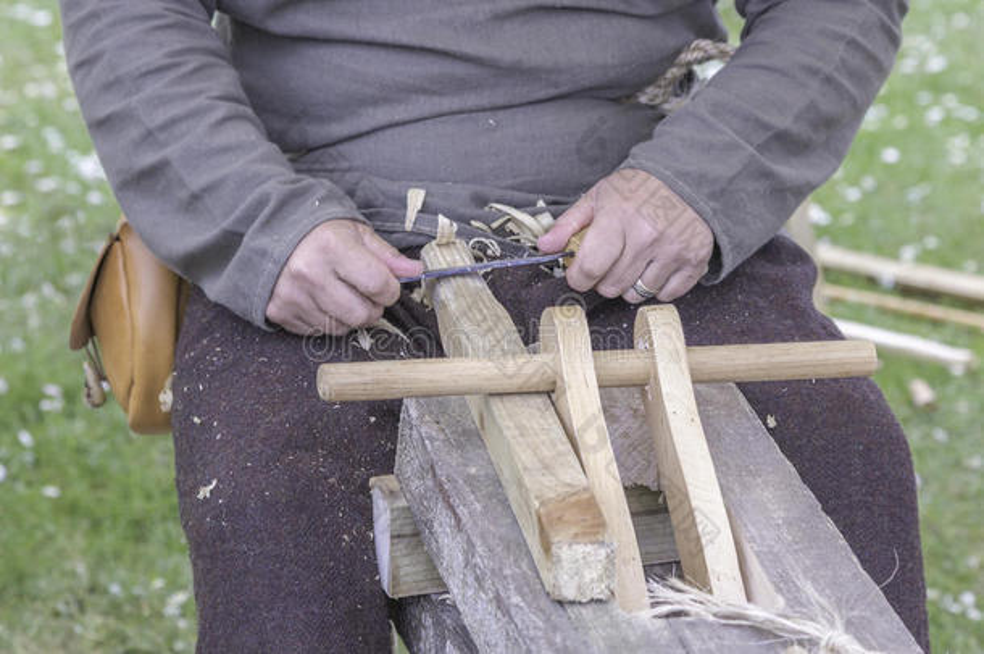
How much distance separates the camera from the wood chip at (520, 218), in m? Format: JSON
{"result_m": 1.359}

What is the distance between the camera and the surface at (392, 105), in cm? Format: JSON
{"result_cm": 141.3}

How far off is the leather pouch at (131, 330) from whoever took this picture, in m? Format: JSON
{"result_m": 1.432}

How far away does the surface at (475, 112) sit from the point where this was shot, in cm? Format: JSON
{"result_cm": 141.6}

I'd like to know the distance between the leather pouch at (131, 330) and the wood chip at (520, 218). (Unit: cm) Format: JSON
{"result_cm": 32.1}

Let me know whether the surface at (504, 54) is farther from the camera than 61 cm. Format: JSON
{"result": true}

